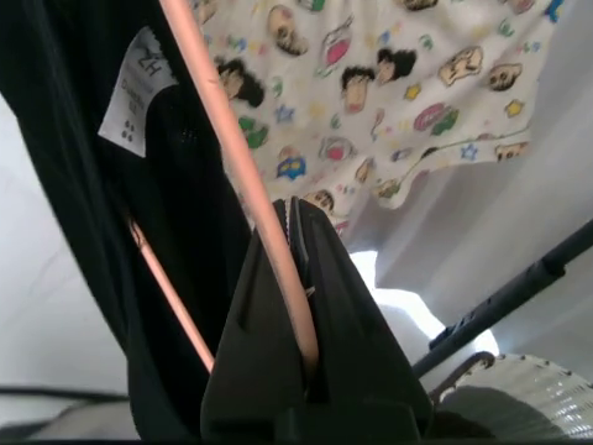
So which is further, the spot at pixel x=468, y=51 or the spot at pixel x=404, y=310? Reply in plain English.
It's the spot at pixel x=404, y=310.

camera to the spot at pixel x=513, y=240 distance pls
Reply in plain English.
About 39.4 inches.

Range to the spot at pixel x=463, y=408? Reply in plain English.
Roughly 34.4 inches.

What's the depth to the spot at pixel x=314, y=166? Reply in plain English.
It's about 21.8 inches away.

